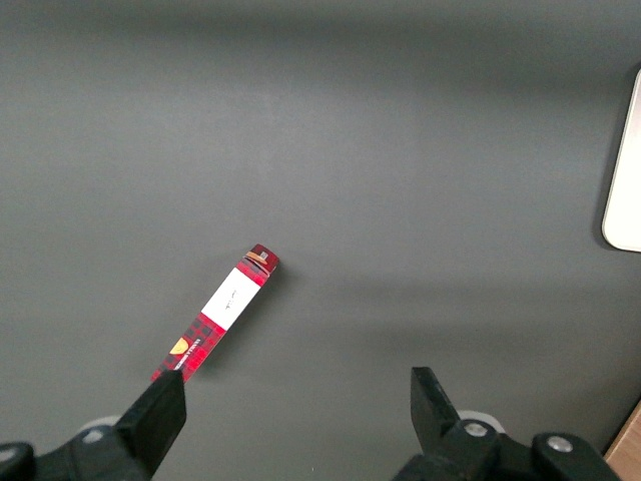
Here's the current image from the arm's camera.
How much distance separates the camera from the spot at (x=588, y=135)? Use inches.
around 21.0 inches

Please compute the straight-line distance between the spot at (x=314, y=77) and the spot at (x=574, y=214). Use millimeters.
around 413 millimeters

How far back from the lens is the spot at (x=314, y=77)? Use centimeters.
around 52.1 centimeters

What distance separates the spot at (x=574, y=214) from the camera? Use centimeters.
around 55.0 centimeters

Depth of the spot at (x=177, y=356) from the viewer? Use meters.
around 0.520 meters

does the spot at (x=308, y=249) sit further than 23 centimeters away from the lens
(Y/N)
Y

